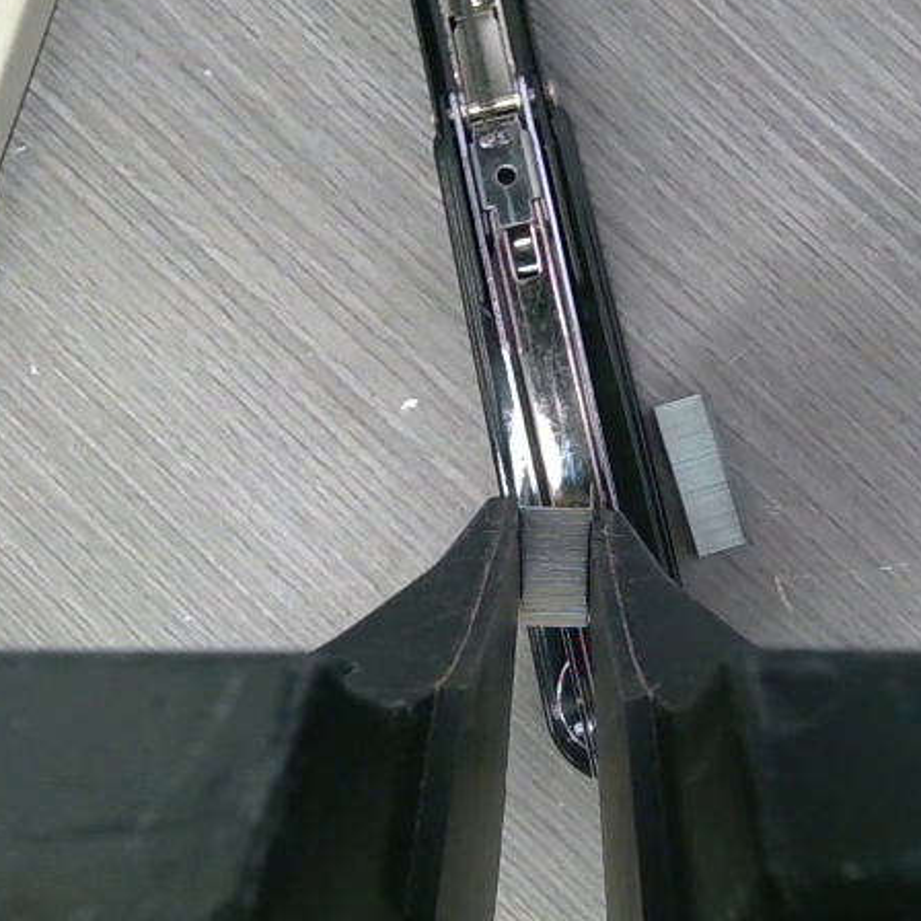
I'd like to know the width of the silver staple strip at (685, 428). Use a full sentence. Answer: To grasp the silver staple strip at (685, 428), the gripper must open about 11 millimetres.
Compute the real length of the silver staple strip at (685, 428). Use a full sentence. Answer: The true length of the silver staple strip at (685, 428), not its pixel size, is 35 millimetres.
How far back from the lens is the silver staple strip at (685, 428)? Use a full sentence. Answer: The camera depth at the silver staple strip at (685, 428) is 184 millimetres.
